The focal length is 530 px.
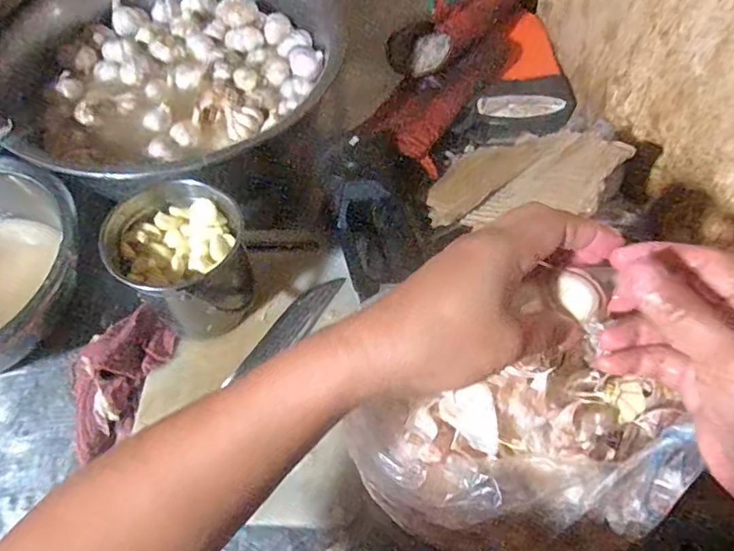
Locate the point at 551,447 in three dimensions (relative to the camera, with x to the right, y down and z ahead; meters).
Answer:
(0.122, 0.114, 0.354)

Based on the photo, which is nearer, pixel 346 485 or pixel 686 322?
pixel 686 322

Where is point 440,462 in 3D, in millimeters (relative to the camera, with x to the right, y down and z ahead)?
(52, 132, 376)

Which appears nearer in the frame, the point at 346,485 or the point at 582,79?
the point at 346,485

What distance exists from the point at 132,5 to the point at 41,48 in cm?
14.9

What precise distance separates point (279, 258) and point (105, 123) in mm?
302

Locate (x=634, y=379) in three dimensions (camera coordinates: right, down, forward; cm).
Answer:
(18.9, 7.4, 37.7)

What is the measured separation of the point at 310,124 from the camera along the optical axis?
613 millimetres

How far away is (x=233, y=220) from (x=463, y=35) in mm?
439

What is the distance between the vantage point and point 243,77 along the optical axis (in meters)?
0.718

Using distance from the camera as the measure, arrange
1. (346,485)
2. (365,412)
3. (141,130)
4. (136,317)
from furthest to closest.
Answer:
(141,130)
(136,317)
(346,485)
(365,412)

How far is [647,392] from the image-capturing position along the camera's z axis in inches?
14.66

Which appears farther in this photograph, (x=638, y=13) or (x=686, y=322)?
(x=638, y=13)

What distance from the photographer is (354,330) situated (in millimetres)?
247

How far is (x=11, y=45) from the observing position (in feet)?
2.255

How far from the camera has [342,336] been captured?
0.247 meters

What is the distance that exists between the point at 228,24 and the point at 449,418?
649 millimetres

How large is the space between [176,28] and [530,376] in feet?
2.345

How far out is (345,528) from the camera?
50.9 cm

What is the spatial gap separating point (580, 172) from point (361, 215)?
255mm

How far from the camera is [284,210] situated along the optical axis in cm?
62.9

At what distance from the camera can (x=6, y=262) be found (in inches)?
27.60

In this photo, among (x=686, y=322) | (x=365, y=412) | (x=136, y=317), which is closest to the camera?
(x=686, y=322)
